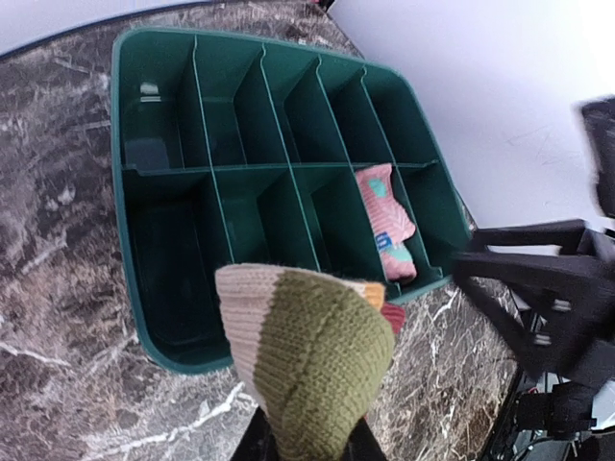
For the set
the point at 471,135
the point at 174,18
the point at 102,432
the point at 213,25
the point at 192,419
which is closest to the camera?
the point at 102,432

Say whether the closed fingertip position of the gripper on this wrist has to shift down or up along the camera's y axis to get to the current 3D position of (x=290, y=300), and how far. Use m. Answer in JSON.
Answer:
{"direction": "up", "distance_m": 0.038}

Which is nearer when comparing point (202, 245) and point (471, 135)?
point (202, 245)

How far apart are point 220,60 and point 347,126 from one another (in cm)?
15.3

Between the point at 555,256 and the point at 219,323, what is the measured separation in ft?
0.742

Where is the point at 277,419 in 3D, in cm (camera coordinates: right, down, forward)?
(-0.5, 3.9, 6.1)

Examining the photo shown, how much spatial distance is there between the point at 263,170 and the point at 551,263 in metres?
0.186

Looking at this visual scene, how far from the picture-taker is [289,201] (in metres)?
0.242

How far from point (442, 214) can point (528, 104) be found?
27.1 cm

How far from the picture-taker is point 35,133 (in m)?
0.206

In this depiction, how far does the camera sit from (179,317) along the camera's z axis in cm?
22.9

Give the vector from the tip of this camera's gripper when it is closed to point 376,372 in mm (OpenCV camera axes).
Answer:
(14, -22, -26)

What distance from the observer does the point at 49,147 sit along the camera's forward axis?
0.211 meters

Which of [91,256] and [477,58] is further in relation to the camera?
[477,58]

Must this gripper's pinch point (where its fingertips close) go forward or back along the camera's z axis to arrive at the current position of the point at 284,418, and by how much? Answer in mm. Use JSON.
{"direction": "back", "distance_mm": 30}

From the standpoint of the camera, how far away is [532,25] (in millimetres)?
326

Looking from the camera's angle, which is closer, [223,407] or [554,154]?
[223,407]

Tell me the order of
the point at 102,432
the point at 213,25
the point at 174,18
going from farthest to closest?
the point at 213,25, the point at 174,18, the point at 102,432

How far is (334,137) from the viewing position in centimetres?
27.9

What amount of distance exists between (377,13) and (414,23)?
0.074 m

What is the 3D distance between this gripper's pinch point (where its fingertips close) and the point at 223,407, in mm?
169

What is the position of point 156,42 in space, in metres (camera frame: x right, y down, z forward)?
(-0.107, -0.142, 0.204)

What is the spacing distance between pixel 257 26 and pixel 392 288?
0.356 m

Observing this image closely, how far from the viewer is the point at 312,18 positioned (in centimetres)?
43.6

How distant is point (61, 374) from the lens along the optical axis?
174 millimetres

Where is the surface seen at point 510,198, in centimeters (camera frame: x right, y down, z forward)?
(35.9, -5.7, 48.1)

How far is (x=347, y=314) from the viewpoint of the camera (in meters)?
0.062
